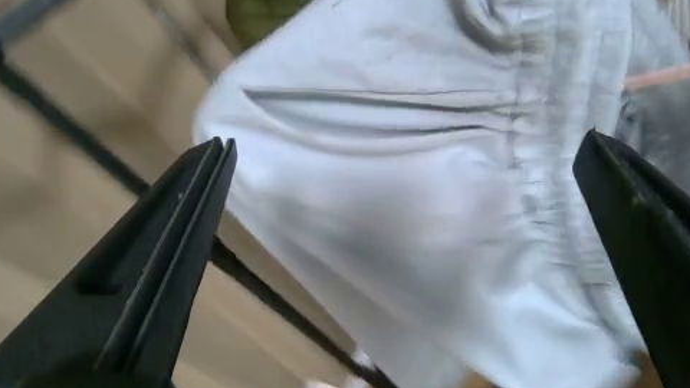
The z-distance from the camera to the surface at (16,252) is 67 centimetres.
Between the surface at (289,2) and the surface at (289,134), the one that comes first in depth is the surface at (289,134).
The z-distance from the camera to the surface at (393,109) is 27 centimetres.
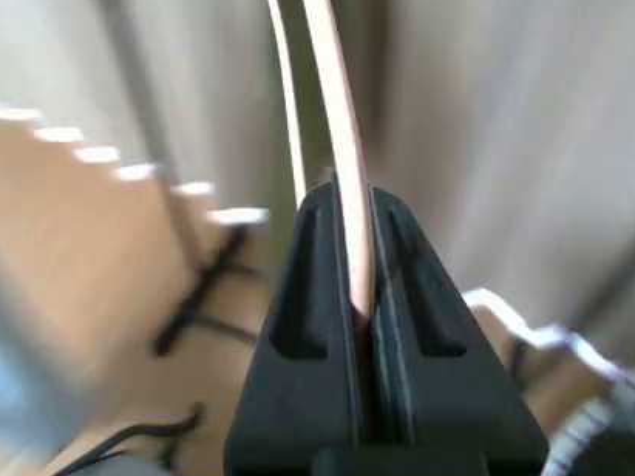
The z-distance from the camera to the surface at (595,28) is 64 centimetres.
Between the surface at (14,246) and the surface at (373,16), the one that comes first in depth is the surface at (373,16).
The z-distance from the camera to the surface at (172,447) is 103 centimetres.
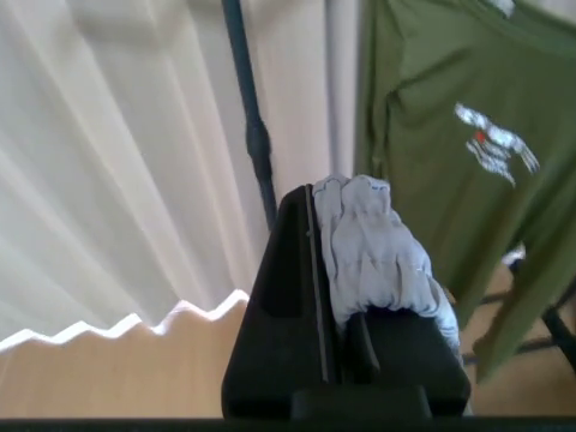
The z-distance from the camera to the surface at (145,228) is 101 centimetres.
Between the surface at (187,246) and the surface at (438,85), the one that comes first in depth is the surface at (438,85).
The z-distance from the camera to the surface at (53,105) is 70 centimetres.
